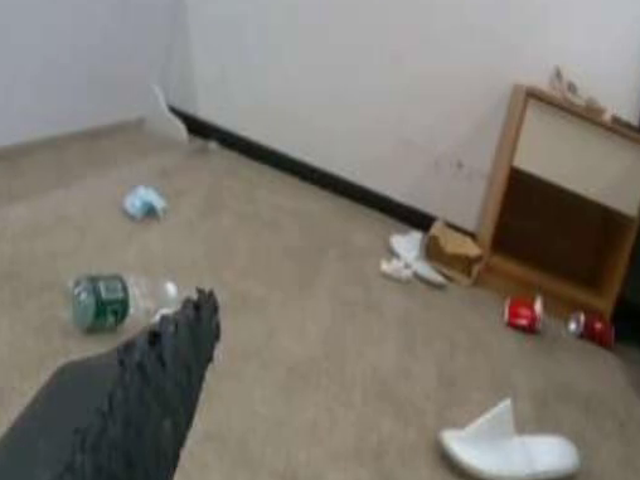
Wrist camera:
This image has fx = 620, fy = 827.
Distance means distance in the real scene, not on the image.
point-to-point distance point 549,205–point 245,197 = 0.86m
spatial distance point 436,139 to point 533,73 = 0.34m
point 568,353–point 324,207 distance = 0.81m
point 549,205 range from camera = 1.71m
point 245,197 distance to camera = 1.74m
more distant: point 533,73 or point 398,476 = point 533,73
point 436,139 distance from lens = 1.99m
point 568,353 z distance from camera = 1.46m
